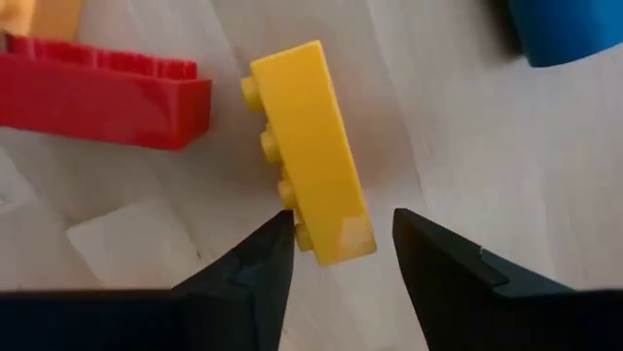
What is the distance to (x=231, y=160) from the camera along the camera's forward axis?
12.1cm

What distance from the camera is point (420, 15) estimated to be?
10.7 centimetres

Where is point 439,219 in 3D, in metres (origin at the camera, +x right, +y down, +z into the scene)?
(0.053, 0.018, 0.132)

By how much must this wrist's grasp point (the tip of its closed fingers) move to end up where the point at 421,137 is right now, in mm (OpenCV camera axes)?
(31, -33, 11)

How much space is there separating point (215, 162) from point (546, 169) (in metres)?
0.131

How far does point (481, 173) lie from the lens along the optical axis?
0.126m

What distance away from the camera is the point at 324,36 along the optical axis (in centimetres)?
10.8

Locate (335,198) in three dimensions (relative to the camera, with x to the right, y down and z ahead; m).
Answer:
(0.007, 0.007, 0.094)

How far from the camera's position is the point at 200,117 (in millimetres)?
102

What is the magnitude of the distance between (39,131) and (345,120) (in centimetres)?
9.3

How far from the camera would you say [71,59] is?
0.283ft

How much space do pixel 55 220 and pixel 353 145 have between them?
0.401ft

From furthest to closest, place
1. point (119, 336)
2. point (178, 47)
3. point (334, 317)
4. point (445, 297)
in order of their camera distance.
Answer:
point (334, 317) → point (178, 47) → point (445, 297) → point (119, 336)

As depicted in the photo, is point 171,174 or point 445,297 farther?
point 171,174

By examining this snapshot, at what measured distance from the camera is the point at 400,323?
148 millimetres

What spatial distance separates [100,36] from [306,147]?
81 mm

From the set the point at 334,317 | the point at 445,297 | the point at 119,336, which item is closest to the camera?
the point at 119,336

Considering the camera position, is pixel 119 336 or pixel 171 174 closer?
pixel 119 336

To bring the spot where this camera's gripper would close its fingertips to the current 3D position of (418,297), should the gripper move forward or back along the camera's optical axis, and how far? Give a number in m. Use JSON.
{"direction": "back", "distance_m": 0.021}

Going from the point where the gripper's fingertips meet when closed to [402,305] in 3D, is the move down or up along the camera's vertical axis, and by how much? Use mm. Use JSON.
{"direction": "down", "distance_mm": 41}

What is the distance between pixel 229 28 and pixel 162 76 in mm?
32

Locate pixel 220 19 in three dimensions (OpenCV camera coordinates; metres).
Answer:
(-0.030, -0.052, 0.105)

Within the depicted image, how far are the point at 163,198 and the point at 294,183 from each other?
0.063m

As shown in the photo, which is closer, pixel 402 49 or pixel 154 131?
pixel 154 131

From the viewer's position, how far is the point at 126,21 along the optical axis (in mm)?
104

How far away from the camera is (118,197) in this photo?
0.124m

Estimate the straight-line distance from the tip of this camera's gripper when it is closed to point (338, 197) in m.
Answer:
0.020
